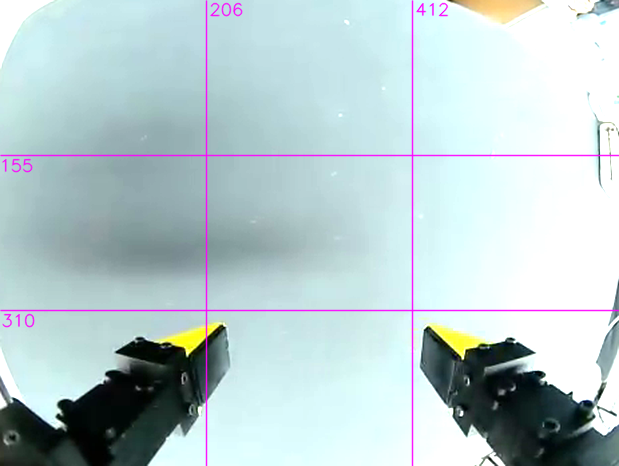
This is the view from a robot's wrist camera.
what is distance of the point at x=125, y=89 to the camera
17.3 cm
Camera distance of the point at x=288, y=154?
20.6 cm
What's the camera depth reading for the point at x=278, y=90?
19.9 cm
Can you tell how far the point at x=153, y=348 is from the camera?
7.6 cm
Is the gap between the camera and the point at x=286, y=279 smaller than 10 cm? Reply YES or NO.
NO
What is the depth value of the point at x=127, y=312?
19.0 cm
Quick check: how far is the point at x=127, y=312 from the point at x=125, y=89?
18.2 cm
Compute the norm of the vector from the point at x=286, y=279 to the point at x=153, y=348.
14.2 cm
